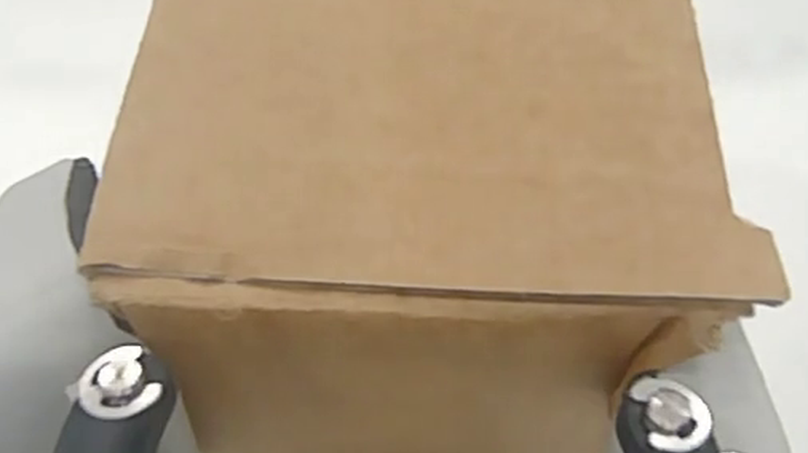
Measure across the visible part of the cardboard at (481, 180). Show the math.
Actual span ≈ 7.6 cm
Opposite edges: (104, 161), (727, 193)
Span in the image = √((727 − 104)² + (193 − 161)²) = 624 px
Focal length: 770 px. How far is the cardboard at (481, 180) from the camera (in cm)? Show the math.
Depth = focal length × actual span ÷ span in the image = 770 × 7.6 ÷ 624 = 9.4 cm
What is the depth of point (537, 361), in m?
0.097
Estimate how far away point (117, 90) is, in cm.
19.9
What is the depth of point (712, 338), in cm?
9.3
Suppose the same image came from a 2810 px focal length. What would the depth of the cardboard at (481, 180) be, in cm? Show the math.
Depth = focal length × actual span ÷ span in the image = 2810 × 7.6 ÷ 624 = 34.2 cm
